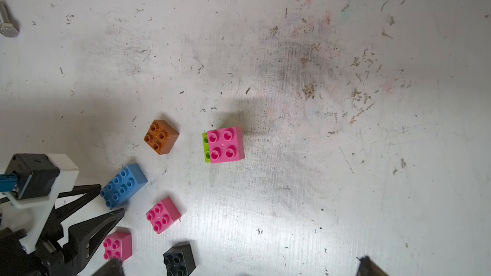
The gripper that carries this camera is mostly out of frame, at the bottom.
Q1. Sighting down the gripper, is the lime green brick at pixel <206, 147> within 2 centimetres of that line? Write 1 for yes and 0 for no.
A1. 0

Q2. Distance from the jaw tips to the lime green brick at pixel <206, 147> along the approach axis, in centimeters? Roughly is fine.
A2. Approximately 16 centimetres.

